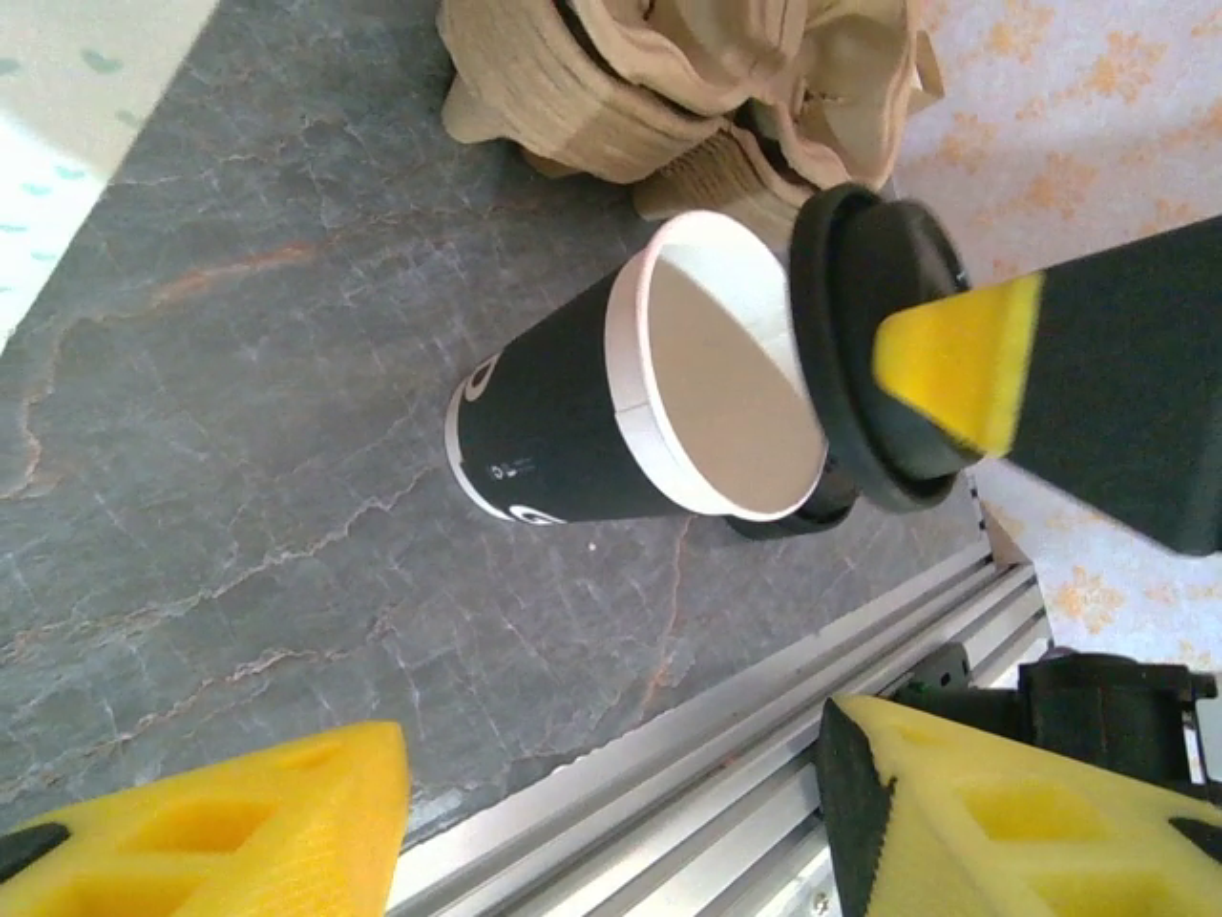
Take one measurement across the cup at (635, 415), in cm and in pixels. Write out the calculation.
Physical span: about 7.5 cm
Endpoints: (632, 257), (637, 517)
Apparent span = sqrt((637 - 632)^2 + (517 - 257)^2) = 260 px
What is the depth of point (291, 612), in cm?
21.9
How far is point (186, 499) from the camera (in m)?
0.205
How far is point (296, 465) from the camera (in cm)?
22.9
